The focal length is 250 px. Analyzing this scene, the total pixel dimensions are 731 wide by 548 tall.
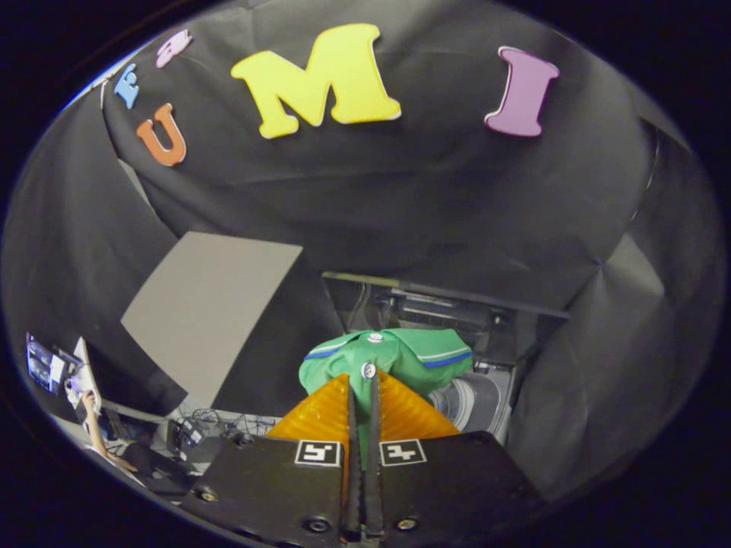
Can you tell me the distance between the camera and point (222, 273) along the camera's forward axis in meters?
0.387

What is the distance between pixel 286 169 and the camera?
614mm

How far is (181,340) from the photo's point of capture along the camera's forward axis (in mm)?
300

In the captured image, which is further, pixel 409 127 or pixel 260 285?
pixel 409 127

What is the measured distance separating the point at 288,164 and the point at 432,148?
38.7 centimetres

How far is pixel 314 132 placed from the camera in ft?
1.581

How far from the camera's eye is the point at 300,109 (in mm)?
411

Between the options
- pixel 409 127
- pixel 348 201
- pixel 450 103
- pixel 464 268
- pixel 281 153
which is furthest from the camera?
pixel 464 268

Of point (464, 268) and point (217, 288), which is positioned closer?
point (217, 288)

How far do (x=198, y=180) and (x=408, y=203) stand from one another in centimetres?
77.1

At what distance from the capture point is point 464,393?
0.428m

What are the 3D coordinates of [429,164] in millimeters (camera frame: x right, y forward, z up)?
(156, 525, 307)

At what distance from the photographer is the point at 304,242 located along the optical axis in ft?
3.182

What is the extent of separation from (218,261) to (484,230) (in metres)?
0.713

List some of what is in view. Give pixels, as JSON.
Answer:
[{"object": "screen", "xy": [44, 364]}, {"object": "tabletop", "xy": [77, 435]}, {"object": "green shirt", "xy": [404, 356]}]

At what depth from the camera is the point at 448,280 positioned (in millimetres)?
986

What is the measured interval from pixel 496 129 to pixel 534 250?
17.38 inches

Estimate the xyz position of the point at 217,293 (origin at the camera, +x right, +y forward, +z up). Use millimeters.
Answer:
(-249, 358, -37)
